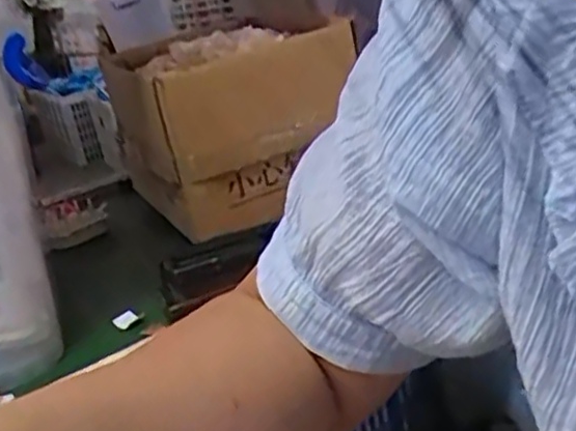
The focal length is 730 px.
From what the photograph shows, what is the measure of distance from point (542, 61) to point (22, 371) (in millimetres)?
524

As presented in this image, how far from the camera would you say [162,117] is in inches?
27.98

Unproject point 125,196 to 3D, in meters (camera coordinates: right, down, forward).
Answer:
(-0.231, -0.027, 1.037)

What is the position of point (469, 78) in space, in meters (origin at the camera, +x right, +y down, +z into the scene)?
(0.068, -0.051, 0.276)

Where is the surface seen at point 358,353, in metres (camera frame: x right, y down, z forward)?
(0.033, 0.065, 0.344)

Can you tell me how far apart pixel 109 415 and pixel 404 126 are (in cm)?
15.3

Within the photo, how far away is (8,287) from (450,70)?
0.452 metres

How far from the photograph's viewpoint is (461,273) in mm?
296

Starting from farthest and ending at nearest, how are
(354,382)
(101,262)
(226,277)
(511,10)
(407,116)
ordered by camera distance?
(101,262)
(226,277)
(354,382)
(407,116)
(511,10)

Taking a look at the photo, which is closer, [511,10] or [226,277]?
[511,10]

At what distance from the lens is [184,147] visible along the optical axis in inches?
28.49

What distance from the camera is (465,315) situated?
1.024 ft

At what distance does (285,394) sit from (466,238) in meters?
0.102

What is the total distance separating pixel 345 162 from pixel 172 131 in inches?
16.91

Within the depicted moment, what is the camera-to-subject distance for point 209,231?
75.6 cm

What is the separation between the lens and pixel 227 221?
76.6 cm

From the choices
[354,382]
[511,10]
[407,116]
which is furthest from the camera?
[354,382]

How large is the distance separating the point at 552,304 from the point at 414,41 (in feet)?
0.366

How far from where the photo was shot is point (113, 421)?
0.233 metres

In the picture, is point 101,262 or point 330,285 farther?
point 101,262

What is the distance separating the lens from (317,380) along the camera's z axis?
340 millimetres

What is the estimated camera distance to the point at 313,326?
1.128ft

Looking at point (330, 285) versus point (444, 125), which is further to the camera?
point (330, 285)
